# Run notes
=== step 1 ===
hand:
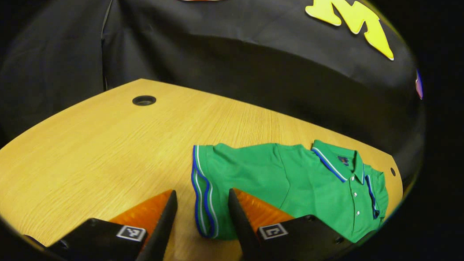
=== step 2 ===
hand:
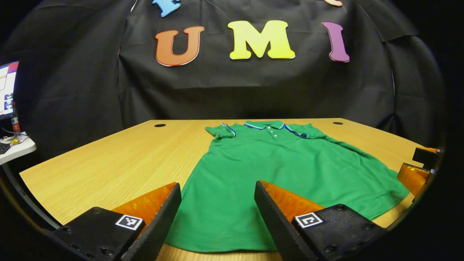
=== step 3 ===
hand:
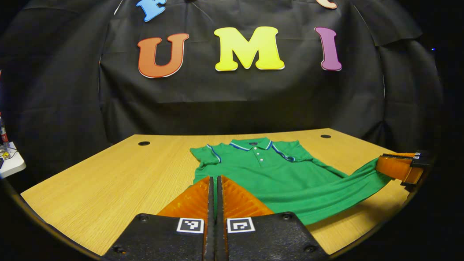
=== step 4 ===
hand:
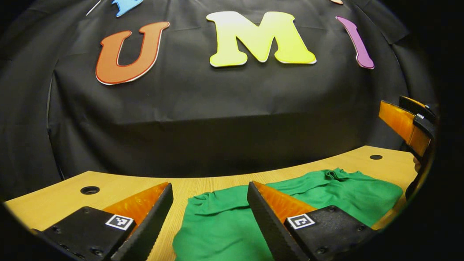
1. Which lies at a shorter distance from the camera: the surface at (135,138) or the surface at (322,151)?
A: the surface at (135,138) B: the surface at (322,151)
A
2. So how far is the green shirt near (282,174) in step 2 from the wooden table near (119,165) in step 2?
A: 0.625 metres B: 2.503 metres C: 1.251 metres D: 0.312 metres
D
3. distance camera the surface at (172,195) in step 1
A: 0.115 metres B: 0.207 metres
A
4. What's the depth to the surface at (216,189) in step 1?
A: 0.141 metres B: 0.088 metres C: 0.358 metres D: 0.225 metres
A
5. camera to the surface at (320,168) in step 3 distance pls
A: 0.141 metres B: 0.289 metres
B
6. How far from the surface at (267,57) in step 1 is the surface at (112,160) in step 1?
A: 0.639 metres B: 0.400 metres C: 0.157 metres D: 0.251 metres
B
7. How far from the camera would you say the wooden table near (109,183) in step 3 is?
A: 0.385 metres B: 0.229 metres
B
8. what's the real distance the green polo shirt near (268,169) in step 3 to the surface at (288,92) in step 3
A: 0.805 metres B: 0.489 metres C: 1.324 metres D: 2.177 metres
B
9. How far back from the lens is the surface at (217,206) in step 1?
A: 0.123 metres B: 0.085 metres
A
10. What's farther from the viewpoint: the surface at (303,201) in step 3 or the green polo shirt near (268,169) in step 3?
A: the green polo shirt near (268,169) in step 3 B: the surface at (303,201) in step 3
A
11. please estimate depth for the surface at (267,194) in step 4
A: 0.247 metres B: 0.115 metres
B
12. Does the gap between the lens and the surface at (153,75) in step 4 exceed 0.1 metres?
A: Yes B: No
A
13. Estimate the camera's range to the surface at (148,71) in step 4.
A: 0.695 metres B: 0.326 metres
B
